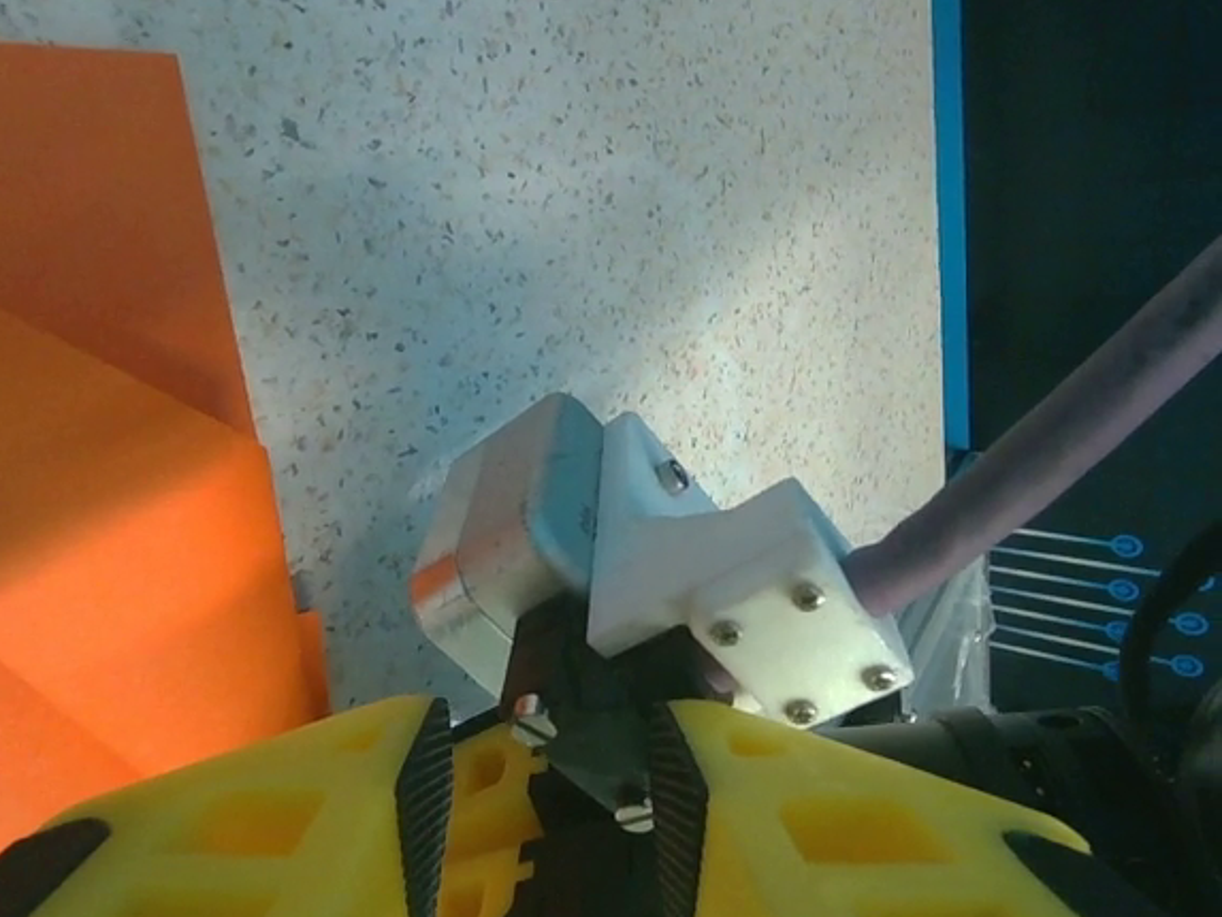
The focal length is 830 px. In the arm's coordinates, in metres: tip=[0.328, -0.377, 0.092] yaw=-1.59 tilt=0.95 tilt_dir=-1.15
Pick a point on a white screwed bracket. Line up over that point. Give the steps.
White screwed bracket: at (753, 585)
Where the gripper would land: (548, 736)
Offset right in the image ≈ 0.007 m
Offset up in the image ≈ 0.020 m
Image right, in the arm's axes = (cos(yaw), sin(yaw)) = (cos(-1.59), sin(-1.59)) = (-0.019, -1.000)
Image up, in the arm's axes = (-sin(yaw), cos(yaw)) = (1.000, -0.019)
Move = offset right × image right + offset up × image up = 0.007 × (-0.019, -1.000) + 0.020 × (1.000, -0.019) = (0.020, -0.007) m
Target = tip + move = (0.328, -0.377) + (0.020, -0.007) = (0.348, -0.384) m
Distance to move = √(0.020² + (-0.007)²) = 0.021 m
Already lined up (within 0.02 m)? 0.021 ≥ 0.02, so no
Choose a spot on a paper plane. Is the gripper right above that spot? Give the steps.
Paper plane: at (30, 521)
Where the gripper would land: (548, 736)
Offset right in the image ≈ -0.024 m
Offset up in the image ≈ 0.018 m
Image right, in the arm's axes = (cos(yaw), sin(yaw)) = (cos(-1.59), sin(-1.59)) = (-0.019, -1.000)
Image up, in the arm's axes = (-sin(yaw), cos(yaw)) = (1.000, -0.019)
Move = offset right × image right + offset up × image up = -0.024 × (-0.019, -1.000) + 0.018 × (1.000, -0.019) = (0.018, 0.024) m
Target = tip + move = (0.328, -0.377) + (0.018, 0.024) = (0.346, -0.353) m
Distance to move = √(0.018² + 0.024²) = 0.030 m
Lined up (within 0.02 m)? 0.030 ≥ 0.02, so no
